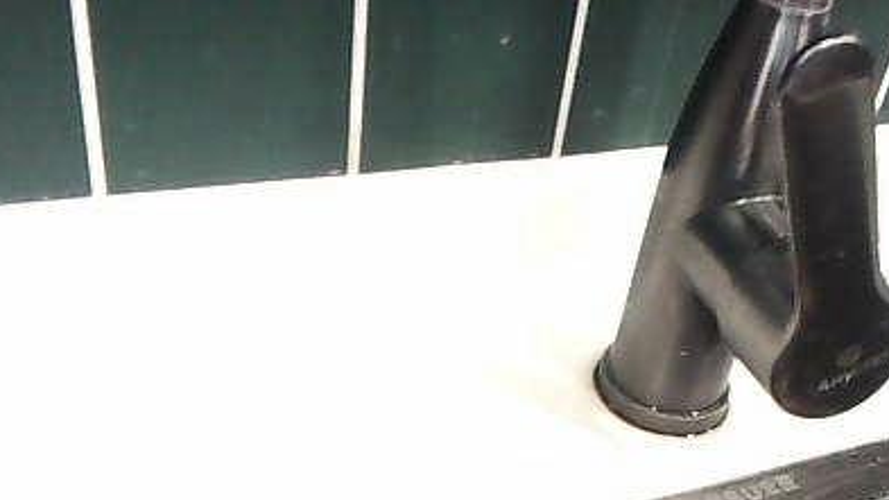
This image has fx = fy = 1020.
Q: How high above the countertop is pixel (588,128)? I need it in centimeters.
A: 6.5 centimeters
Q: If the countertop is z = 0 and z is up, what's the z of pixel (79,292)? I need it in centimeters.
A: 2.7 centimeters
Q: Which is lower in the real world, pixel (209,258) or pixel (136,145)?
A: Pixel (209,258)
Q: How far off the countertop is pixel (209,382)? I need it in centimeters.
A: 0.0 centimeters
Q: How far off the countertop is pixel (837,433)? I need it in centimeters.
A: 0.0 centimeters
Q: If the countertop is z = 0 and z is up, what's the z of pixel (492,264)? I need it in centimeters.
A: 1.6 centimeters
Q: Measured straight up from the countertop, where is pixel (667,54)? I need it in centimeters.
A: 9.3 centimeters
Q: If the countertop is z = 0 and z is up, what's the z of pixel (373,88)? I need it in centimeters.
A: 8.6 centimeters
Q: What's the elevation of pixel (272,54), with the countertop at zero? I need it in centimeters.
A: 10.0 centimeters
